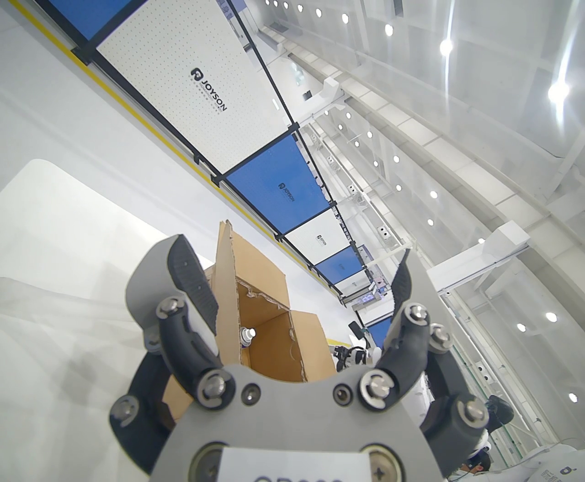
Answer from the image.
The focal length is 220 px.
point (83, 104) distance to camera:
1.3 m.
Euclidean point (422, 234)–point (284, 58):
10.5 m.
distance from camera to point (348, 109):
9.9 m.
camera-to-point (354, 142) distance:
10.0 m.
